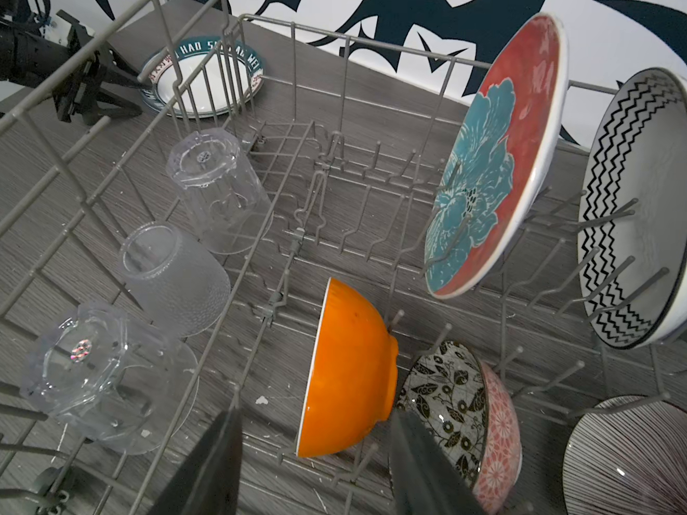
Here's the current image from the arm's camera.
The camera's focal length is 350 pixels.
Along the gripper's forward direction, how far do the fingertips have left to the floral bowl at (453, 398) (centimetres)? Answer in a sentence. The remaining forward travel before the fingers are even with the floral bowl at (453, 398) is 11.1 centimetres.
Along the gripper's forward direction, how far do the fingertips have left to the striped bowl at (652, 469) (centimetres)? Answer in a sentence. The remaining forward travel before the fingers are even with the striped bowl at (652, 469) is 9.2 centimetres.
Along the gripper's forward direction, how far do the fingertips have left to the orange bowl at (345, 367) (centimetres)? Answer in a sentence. The remaining forward travel before the fingers are even with the orange bowl at (345, 367) is 8.8 centimetres.
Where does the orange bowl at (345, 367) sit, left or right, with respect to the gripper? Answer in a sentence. To reach the orange bowl at (345, 367), the hand has to go right.
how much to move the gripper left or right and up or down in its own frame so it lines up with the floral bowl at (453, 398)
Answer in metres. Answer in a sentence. To line the gripper up with the floral bowl at (453, 398) in its own frame, it should move 0.092 metres right and 0.125 metres down.
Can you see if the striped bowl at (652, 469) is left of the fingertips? No
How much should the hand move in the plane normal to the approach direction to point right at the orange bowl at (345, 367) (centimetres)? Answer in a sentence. In gripper coordinates, pointing the fingers straight at the orange bowl at (345, 367) calls for a shift of 1.2 centimetres right and 7.3 centimetres down.
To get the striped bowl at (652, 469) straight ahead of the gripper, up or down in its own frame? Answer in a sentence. In the gripper's frame, the vertical direction toward the striped bowl at (652, 469) is down.
